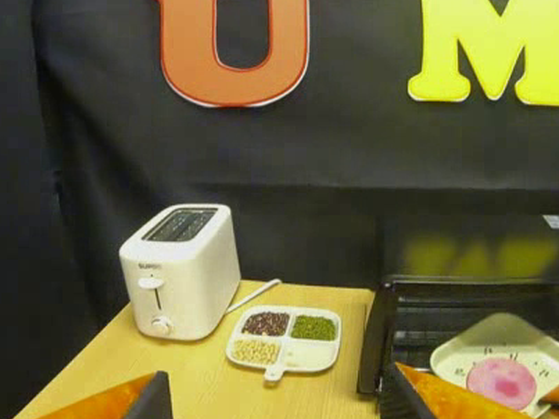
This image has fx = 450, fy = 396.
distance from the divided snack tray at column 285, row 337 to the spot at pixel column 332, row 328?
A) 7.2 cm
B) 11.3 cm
A) 7.2 cm
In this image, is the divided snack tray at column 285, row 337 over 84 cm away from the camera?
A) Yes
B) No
B) No
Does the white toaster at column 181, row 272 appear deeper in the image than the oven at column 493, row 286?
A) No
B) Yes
B) Yes
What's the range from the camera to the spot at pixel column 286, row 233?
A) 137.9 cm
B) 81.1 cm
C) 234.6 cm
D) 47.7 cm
B) 81.1 cm
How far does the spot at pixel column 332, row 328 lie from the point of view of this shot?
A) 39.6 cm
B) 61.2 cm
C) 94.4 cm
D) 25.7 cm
B) 61.2 cm
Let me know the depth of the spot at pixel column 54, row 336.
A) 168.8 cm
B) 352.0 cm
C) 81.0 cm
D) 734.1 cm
C) 81.0 cm
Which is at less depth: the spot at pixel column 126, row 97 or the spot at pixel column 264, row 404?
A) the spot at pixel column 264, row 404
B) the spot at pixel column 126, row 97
A) the spot at pixel column 264, row 404
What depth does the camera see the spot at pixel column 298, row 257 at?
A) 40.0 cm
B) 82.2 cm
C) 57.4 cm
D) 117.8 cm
B) 82.2 cm
